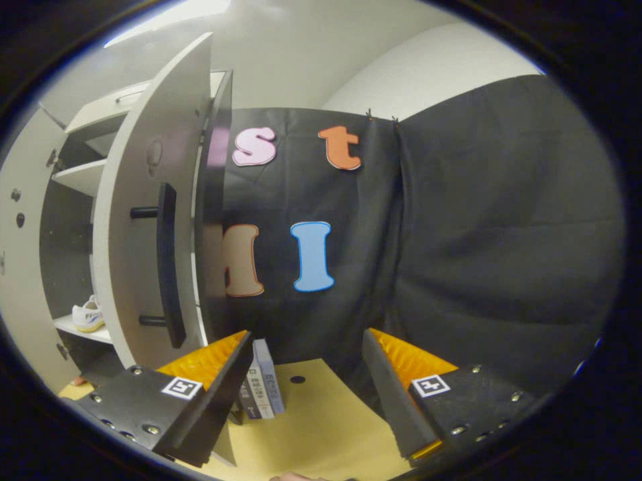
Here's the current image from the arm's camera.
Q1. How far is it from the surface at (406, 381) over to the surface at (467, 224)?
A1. 798 millimetres

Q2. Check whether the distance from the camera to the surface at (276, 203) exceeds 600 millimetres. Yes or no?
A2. Yes

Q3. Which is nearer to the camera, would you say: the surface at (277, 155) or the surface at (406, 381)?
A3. The surface at (406, 381)

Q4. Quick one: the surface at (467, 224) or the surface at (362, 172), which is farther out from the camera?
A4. The surface at (362, 172)

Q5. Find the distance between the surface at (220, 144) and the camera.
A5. 467 millimetres

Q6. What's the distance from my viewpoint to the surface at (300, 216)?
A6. 875 millimetres

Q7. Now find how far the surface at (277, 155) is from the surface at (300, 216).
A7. 342 millimetres

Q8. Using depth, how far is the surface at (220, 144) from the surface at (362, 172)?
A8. 688 millimetres

